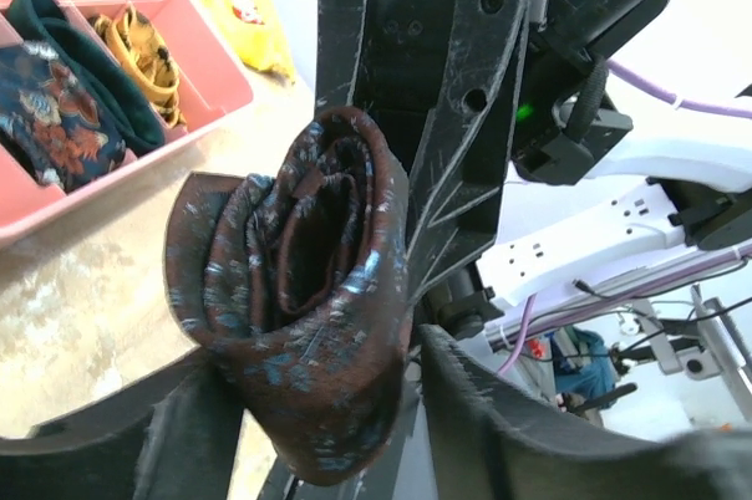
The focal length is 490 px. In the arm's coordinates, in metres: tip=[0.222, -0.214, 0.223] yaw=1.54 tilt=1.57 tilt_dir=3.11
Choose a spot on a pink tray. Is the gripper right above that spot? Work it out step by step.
Pink tray: at (0, 203)
Spot straight below the gripper: (334, 330)
Gap right in the picture: about -0.079 m
Gap up in the picture: about 0.113 m
Picture right, in the arm's axes = (cos(yaw), sin(yaw)) = (cos(1.54), sin(1.54)) = (0.031, 1.000)
Picture up, in the arm's axes = (-sin(yaw), cos(yaw)) = (-1.000, 0.031)
Move = gap right * picture right + gap up * picture up = -0.079 * (0.031, 1.000) + 0.113 * (-1.000, 0.031) = (-0.115, -0.075) m
Goal = tip + move = (0.222, -0.214) + (-0.115, -0.075) = (0.107, -0.289) m
Length of the move = sqrt((-0.115)^2 + (-0.075)^2) = 0.137 m
Lined up (within 0.02 m)? 0.137 >= 0.02, so no
